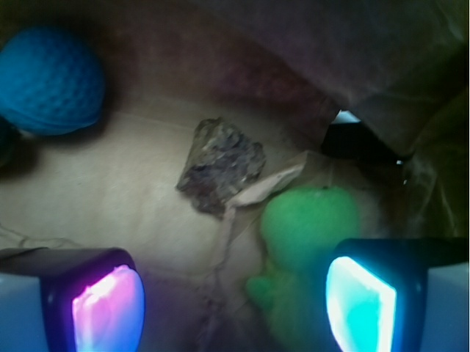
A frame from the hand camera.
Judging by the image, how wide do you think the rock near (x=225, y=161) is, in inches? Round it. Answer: 1 in
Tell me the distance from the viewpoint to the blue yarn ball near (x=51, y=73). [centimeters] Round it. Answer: 8 cm
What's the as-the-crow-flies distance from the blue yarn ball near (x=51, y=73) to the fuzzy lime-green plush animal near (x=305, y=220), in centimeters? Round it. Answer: 10 cm
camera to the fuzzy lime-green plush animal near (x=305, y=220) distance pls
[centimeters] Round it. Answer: 8 cm
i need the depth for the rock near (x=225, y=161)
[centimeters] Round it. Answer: 9 cm
